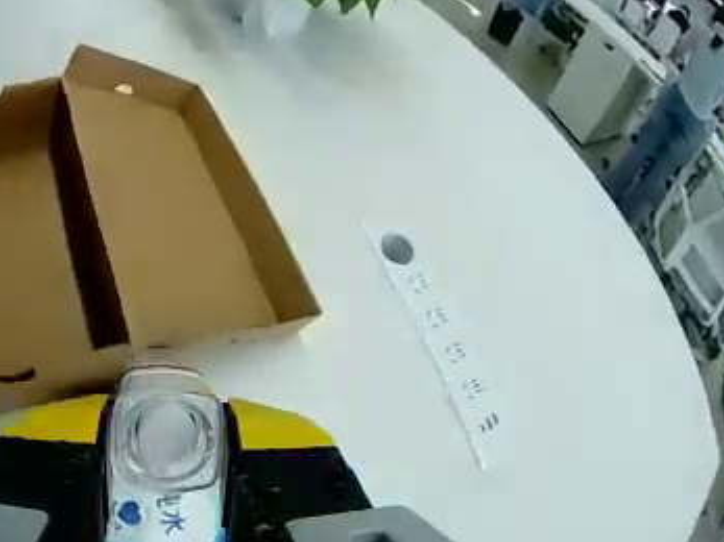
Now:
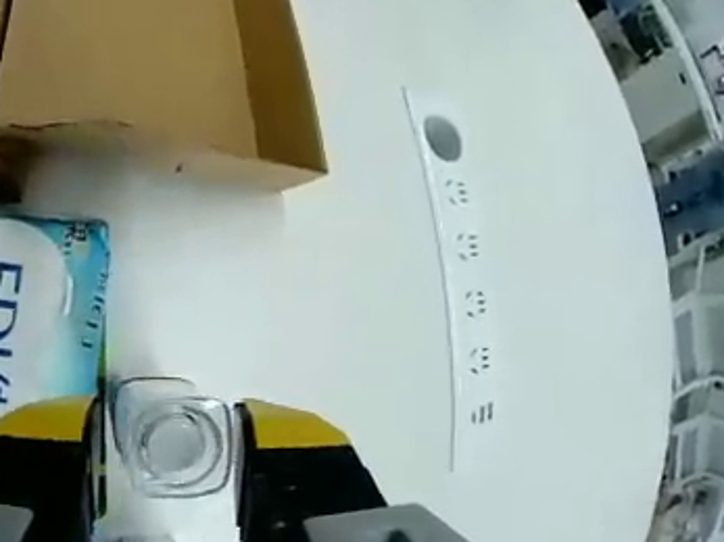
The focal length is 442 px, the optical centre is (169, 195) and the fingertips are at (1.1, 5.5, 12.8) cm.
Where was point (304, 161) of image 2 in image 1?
[307, 312]
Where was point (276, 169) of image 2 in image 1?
[291, 323]
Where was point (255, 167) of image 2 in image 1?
[279, 327]
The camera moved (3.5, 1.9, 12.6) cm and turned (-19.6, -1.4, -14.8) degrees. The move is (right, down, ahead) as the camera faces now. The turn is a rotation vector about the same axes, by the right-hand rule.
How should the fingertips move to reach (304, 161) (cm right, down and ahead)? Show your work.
Match in image 1: (307, 312)
Lens distortion: too large to triangulate
Depth: about 22.6 cm
Right of the camera: about 7.2 cm
Down from the camera: about -1.8 cm
Offset = (right, down, depth) - fingertips = (7.2, -1.8, 22.6) - (1.1, 5.5, 12.8) = (6.1, -7.3, 9.8) cm
Is that point where the fingertips would close? no
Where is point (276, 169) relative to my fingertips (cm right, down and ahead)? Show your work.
Match in image 1: (291, 323)
Lens distortion: too large to triangulate
Depth: about 19.8 cm
Right of the camera = (x - centre x) * depth / focal length = (276 - 169) * 19.8 / 442 = 4.8 cm
Down from the camera = (y - centre y) * depth / focal length = (169 - 195) * 19.8 / 442 = -1.2 cm
Offset = (right, down, depth) - fingertips = (4.8, -1.2, 19.8) - (1.1, 5.5, 12.8) = (3.7, -6.7, 7.0) cm
Is that point where the fingertips would close? no
